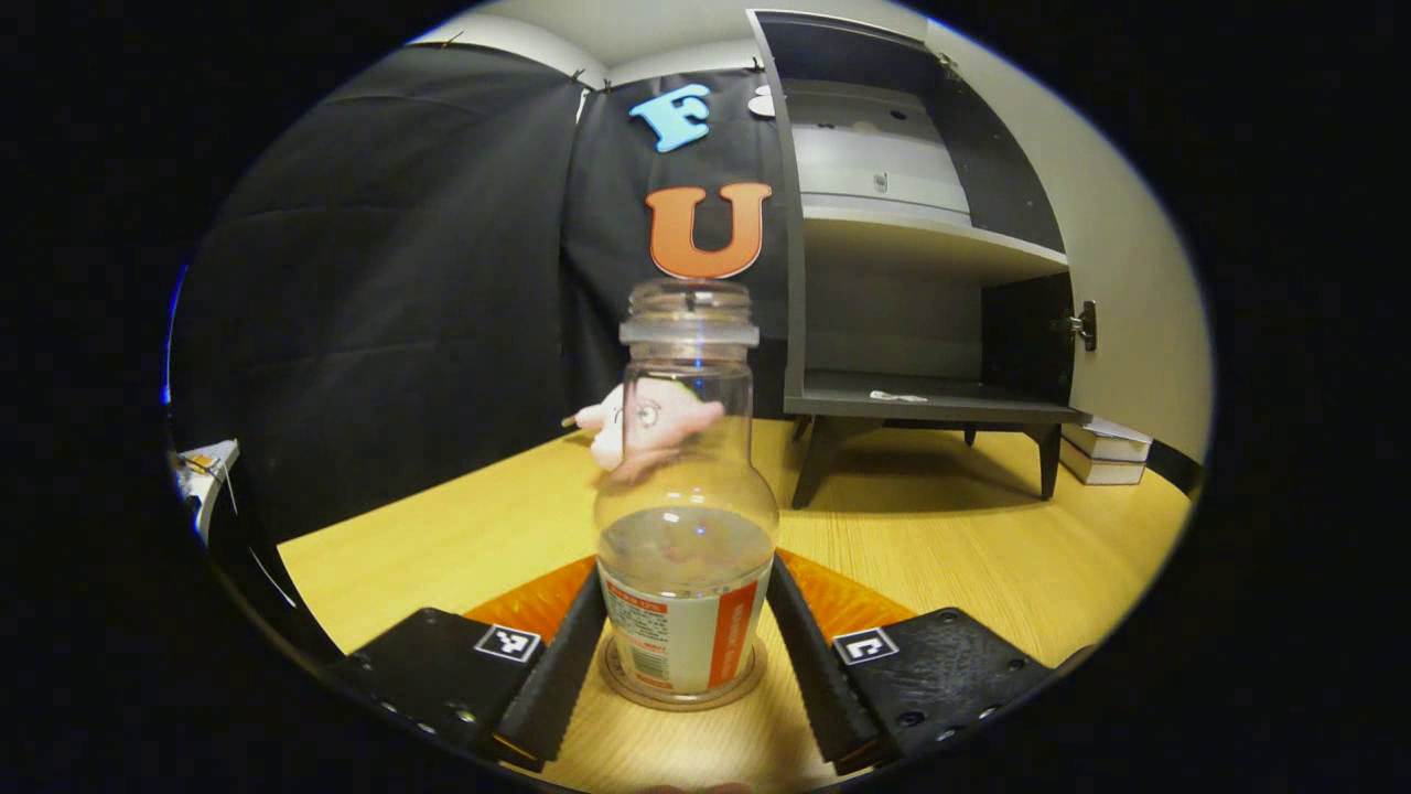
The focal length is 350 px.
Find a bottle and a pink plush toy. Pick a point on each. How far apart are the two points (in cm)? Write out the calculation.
Bottle: pixel (684, 508), depth ≈ 8.8 cm
Pink plush toy: pixel (674, 415), depth ≈ 9.2 cm
Offset in the image plane ≈ 2.8 cm
Depth offset = 9.2 − 8.8 = 0.4 cm
Straight-line distance = √(offset in the image plane² + depth offset²) = √(2.8² + 0.4²) = 2.8 cm
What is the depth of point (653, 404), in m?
0.09
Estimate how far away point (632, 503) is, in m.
0.09
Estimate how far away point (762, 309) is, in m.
0.70
